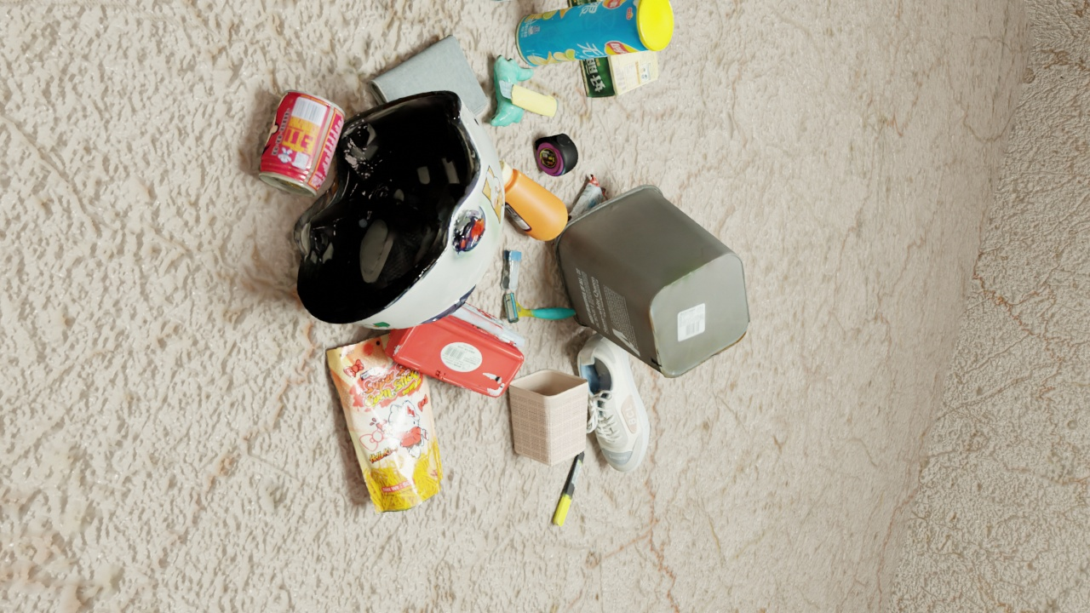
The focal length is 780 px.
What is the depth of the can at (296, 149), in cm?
81.1
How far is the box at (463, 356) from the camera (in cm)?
98.1
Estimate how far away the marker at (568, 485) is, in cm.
123.6
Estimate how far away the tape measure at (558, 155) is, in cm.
110.0
